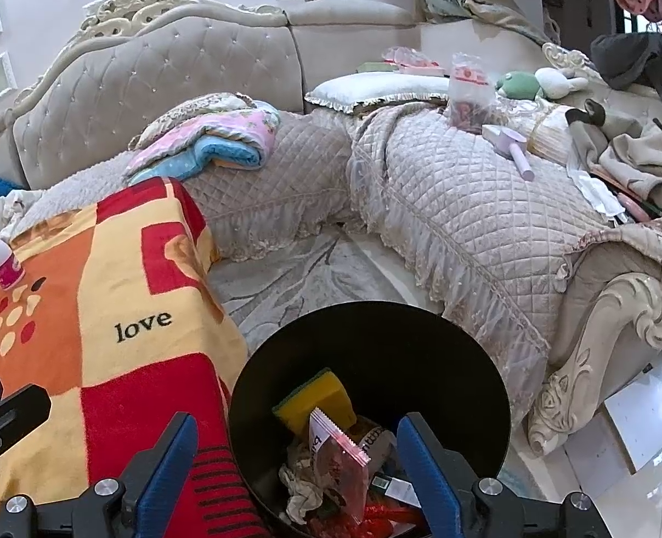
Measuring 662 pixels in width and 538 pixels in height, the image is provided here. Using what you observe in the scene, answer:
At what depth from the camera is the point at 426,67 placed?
4.318 ft

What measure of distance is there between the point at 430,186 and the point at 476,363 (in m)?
0.64

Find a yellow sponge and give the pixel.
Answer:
[317,397]

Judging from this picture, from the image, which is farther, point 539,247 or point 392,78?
point 392,78

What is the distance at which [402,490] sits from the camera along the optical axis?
0.901 ft

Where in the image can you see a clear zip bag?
(338, 462)

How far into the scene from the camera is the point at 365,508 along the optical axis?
0.23 m

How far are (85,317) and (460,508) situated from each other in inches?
13.35

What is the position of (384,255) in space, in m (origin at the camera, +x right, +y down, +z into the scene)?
(0.182, -0.050, 1.156)

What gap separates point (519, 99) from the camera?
92.7cm

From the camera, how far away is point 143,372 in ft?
0.71

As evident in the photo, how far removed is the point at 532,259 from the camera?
538 millimetres

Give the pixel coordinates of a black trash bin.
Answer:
[481, 358]

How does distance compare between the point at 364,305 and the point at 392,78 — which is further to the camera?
the point at 392,78

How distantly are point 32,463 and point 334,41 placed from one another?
1906 mm

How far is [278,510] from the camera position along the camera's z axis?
251 millimetres

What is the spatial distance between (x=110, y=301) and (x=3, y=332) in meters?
0.19

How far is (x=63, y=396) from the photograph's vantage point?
0.19 metres

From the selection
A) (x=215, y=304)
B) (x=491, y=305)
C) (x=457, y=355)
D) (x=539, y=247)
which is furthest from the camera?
(x=491, y=305)

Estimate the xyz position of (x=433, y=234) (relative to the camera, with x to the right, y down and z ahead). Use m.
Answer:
(0.258, -0.093, 0.833)
